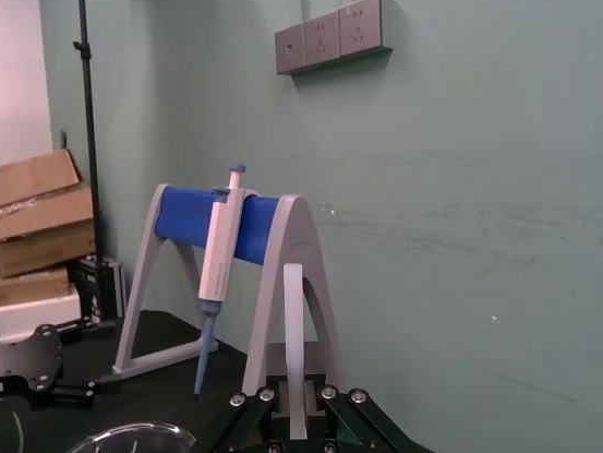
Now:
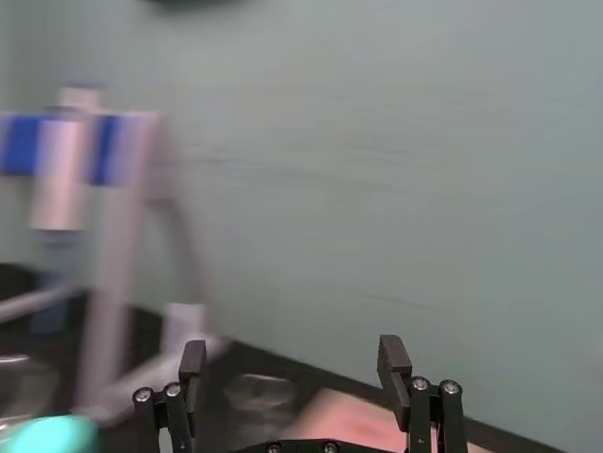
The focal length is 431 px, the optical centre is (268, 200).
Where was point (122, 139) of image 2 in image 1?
[272, 220]
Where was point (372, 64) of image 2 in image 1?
[520, 133]
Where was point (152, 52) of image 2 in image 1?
[289, 121]
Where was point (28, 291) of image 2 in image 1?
[175, 342]
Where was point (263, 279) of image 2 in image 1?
[394, 349]
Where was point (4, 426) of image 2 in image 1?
out of view
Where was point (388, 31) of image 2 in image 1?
[539, 98]
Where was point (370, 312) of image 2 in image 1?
[519, 403]
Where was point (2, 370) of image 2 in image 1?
[170, 435]
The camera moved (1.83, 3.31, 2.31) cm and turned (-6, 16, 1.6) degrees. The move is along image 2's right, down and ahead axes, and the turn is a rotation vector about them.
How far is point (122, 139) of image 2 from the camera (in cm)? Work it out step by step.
Same point in image 1: (272, 220)
Lens distortion: small
Corrected for the turn = (272, 220) rotated by (6, -16, -1.6) degrees = (149, 176)
Disparity in y = 176 − 139 = 37 px
Pixels from centre = 176 − 200 = -24 px
Depth = (focal length × move down − pixels from centre × move ahead) ÷ disparity = (431 × 3.31 − (-24) × 2.31) ÷ 37 = (1426.61 − (-55.44)) ÷ 37 = 1482.05 ÷ 37 = 40.1 cm
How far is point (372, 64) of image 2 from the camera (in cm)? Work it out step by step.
Same point in image 1: (520, 133)
Lens distortion: small
Corrected for the turn = (520, 133) rotated by (6, -16, -1.6) degrees = (379, 91)
Disparity in y = 91 − 64 = 27 px
Pixels from centre = 91 − 200 = -109 px
Depth = (focal length × move down − pixels from centre × move ahead) ÷ disparity = (431 × 3.31 − (-109) × 2.31) ÷ 27 = (1426.61 − (-251.79)) ÷ 27 = 1678.4 ÷ 27 = 62.2 cm
